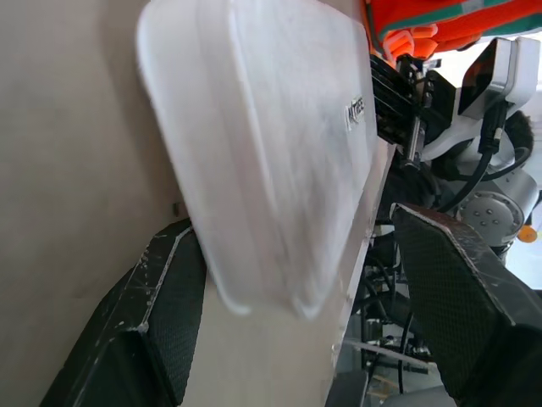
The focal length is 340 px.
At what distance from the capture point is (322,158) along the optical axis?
0.11m

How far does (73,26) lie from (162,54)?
0.75 inches

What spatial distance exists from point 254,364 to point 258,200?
3.02 inches

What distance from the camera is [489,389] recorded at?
0.06m

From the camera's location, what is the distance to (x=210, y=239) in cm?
8.3

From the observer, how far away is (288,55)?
91mm

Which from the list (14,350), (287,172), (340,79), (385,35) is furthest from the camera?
(385,35)

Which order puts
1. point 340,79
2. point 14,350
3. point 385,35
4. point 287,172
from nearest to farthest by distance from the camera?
point 14,350, point 287,172, point 340,79, point 385,35

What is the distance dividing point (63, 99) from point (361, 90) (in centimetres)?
14.7

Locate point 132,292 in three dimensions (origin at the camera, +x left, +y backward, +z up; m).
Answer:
(0.027, -0.064, -0.017)

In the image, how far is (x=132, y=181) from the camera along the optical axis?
0.08 m

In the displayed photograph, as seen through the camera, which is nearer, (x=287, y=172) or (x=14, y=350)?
(x=14, y=350)

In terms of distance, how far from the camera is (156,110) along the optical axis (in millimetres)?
76

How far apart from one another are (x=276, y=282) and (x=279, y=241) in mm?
13

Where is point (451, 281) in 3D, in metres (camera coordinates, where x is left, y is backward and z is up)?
(-0.037, -0.068, -0.016)

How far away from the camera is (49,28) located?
6.5 centimetres

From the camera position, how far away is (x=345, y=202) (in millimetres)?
142

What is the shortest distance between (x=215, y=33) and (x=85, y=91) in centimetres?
3.1

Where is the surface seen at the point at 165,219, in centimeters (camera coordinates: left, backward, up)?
(2.8, -9.0, -0.4)

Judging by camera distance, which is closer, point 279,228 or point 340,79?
point 279,228

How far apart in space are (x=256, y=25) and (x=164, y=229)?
5.3 cm

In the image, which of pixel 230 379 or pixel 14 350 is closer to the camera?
pixel 14 350

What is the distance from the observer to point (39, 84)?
6.4 centimetres
